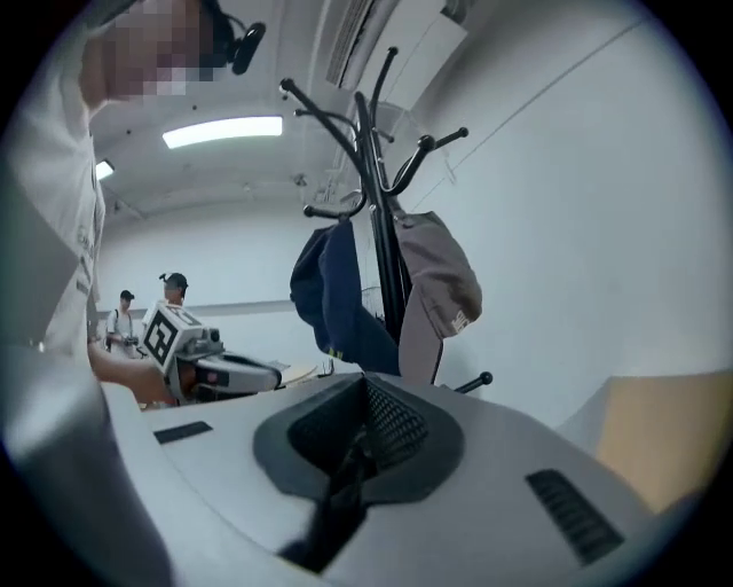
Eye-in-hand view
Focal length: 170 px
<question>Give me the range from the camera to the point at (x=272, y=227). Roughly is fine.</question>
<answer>237 cm</answer>
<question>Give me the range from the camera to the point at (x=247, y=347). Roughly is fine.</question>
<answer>205 cm</answer>
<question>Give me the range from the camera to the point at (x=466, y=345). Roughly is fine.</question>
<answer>113 cm</answer>
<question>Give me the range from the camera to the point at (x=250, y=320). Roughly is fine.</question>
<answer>212 cm</answer>
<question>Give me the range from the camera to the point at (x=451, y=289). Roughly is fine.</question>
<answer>20 cm</answer>
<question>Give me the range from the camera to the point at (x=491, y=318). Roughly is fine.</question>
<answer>94 cm</answer>
